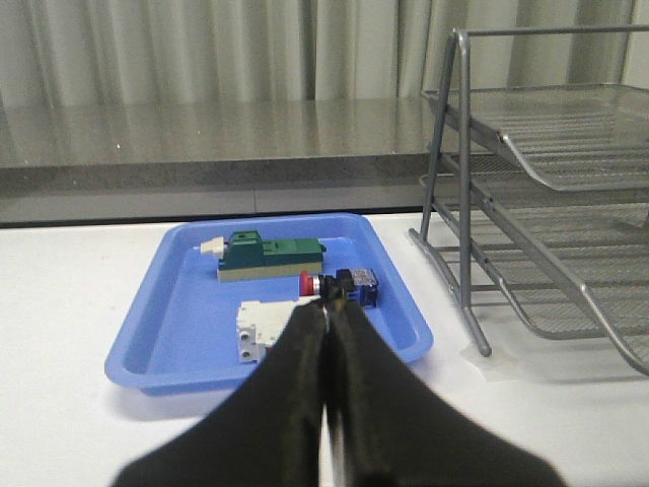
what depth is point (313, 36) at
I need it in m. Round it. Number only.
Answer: 1.26
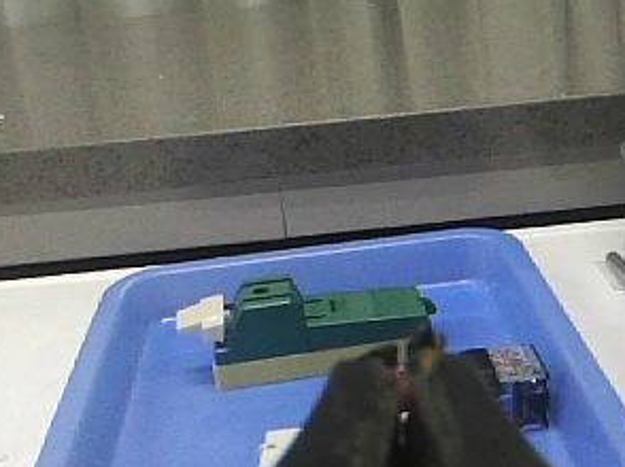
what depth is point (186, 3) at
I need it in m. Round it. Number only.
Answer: 1.35
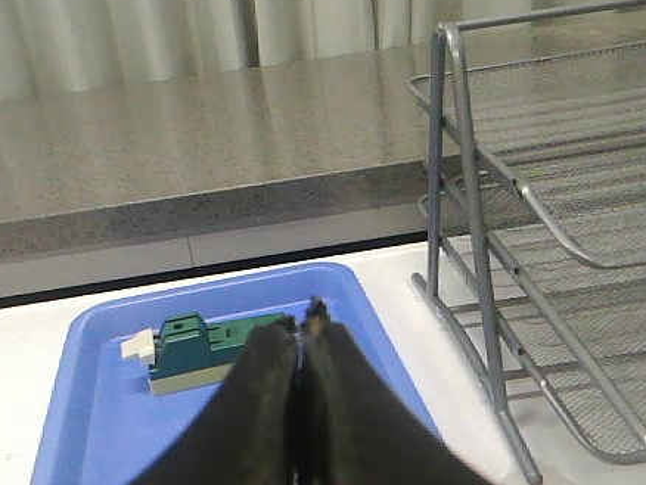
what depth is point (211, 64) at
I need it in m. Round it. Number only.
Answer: 1.29
